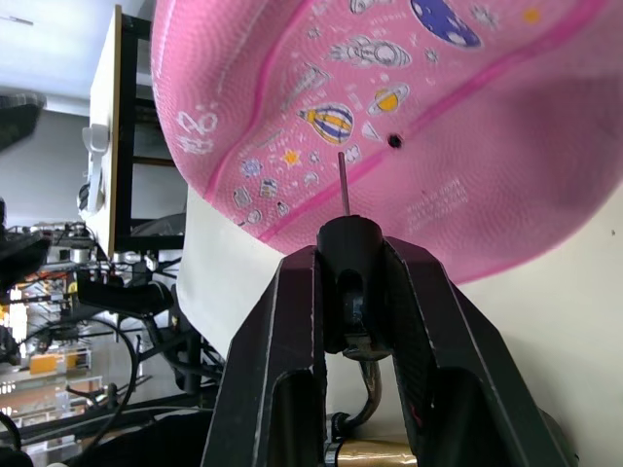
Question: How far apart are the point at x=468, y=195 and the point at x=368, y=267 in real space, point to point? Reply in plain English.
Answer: Somewhere around 6.5 cm.

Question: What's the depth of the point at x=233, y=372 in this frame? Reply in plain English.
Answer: Depth: 6.1 cm.

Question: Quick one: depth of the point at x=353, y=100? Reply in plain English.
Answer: Around 15.1 cm.

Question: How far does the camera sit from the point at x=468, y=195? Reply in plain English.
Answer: 13.1 cm or so.

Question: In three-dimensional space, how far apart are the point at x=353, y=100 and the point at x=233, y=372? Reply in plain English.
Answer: My estimate is 12.0 cm.

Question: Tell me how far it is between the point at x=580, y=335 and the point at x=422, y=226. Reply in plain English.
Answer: I get 8.3 cm.

